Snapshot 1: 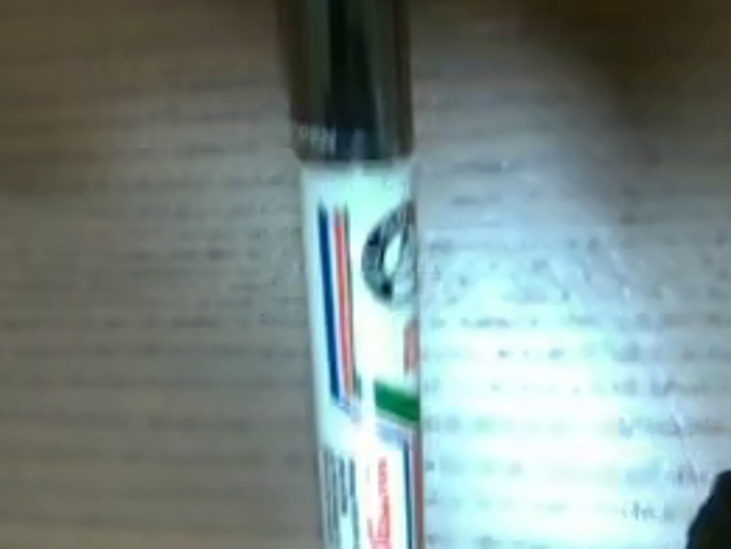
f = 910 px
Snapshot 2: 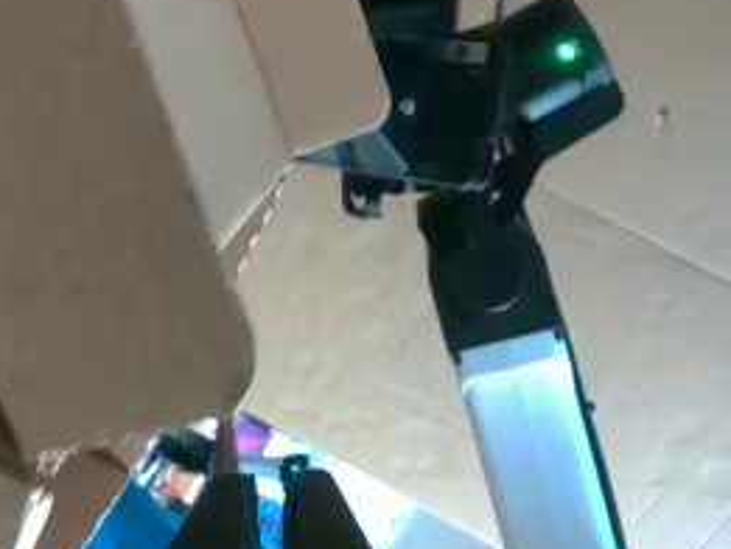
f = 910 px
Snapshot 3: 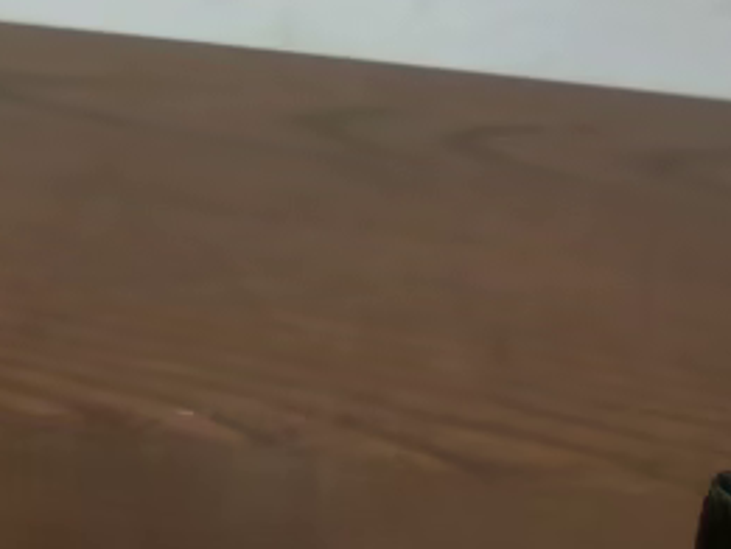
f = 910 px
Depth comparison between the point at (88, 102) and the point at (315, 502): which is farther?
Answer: The point at (88, 102).
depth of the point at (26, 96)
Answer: Approximately 51.5 centimetres.
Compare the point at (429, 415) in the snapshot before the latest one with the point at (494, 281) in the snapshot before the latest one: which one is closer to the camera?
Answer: The point at (494, 281) in the snapshot before the latest one.
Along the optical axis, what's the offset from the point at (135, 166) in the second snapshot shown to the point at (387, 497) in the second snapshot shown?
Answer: Approximately 96.5 centimetres.
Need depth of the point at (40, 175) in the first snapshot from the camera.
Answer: Approximately 12.4 centimetres.
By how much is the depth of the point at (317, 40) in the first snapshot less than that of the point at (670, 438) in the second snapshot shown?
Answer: 89.6 centimetres.
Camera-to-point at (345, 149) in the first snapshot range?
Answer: Approximately 10.4 centimetres.
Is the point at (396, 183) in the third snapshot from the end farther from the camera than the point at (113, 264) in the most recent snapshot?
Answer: No.
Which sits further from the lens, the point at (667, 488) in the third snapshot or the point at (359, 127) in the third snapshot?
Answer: The point at (359, 127) in the third snapshot.
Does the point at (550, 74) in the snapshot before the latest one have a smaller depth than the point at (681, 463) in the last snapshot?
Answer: No.
